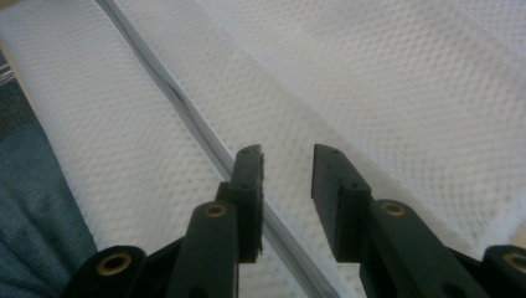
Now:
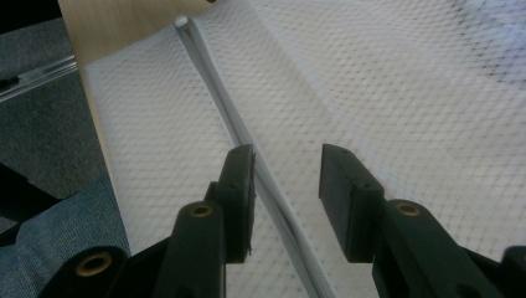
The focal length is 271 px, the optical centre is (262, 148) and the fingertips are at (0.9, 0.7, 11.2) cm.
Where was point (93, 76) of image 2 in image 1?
[4, 29]
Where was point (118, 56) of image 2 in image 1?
[25, 7]
